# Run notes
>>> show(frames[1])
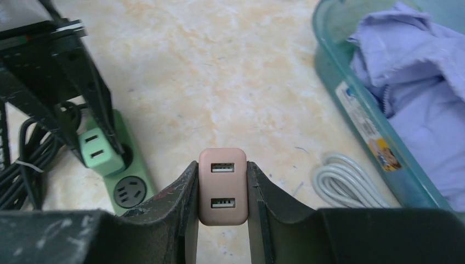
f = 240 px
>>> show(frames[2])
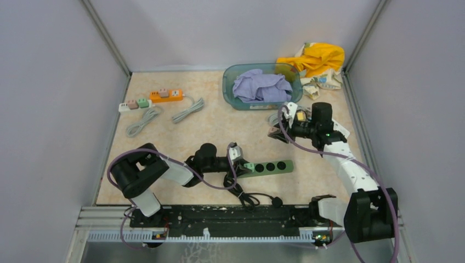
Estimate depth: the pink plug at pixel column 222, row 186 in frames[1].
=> Around 4.7 in
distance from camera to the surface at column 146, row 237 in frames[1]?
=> Around 1.9 in
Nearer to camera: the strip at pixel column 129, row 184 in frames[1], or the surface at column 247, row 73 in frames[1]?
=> The strip at pixel column 129, row 184 in frames[1]
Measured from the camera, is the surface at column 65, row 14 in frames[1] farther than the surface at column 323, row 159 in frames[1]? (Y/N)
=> Y
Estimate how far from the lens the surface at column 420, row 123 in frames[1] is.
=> Around 11.3 in
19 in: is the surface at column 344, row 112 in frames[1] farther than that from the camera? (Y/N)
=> N
